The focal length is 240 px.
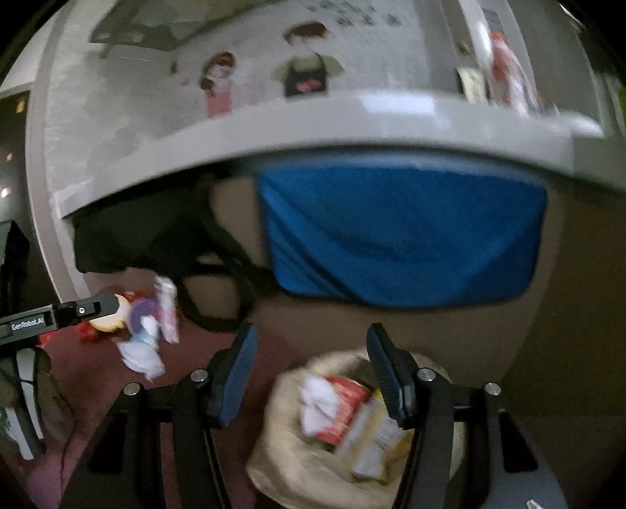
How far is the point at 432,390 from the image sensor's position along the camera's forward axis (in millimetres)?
64

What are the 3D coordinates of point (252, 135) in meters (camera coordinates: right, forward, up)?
(-0.065, 0.236, 0.145)

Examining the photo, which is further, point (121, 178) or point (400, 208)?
point (121, 178)

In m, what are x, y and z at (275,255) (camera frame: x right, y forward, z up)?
(-0.046, 0.309, 0.013)

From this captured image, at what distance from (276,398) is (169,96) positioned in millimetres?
1298

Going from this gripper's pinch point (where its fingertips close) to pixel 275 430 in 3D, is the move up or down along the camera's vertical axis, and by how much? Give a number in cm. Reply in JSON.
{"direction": "down", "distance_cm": 14.9}

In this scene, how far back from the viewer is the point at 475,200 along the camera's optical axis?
20.8 centimetres

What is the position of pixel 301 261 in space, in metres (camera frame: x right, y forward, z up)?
(-0.012, 0.299, 0.005)

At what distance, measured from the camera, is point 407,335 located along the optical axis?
31.5cm

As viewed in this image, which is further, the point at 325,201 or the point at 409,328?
the point at 409,328

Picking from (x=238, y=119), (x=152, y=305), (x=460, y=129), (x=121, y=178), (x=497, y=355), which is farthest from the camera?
(x=152, y=305)

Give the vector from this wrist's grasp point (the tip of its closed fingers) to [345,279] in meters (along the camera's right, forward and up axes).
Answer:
(0.041, 0.161, 0.019)

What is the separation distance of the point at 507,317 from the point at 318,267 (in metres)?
0.285

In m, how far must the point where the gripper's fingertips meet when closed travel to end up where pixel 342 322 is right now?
0.216

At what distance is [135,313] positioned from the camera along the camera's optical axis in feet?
1.193

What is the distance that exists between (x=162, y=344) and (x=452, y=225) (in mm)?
488

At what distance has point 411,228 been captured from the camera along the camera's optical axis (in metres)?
0.243

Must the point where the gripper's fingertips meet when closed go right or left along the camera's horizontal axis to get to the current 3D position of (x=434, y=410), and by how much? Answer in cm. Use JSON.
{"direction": "right", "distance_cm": 3.6}

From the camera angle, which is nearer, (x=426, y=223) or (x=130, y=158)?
(x=426, y=223)

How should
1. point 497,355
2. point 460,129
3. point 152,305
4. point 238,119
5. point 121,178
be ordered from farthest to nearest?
point 152,305 → point 121,178 → point 497,355 → point 238,119 → point 460,129

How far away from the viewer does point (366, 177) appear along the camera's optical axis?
0.783ft

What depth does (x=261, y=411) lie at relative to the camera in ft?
0.992

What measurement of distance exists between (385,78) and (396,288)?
733 millimetres

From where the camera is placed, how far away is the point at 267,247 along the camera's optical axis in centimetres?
31.3

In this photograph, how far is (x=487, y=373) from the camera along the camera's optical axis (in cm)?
30.1

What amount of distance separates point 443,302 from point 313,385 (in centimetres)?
18.7

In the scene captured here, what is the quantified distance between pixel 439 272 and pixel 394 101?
0.192 m
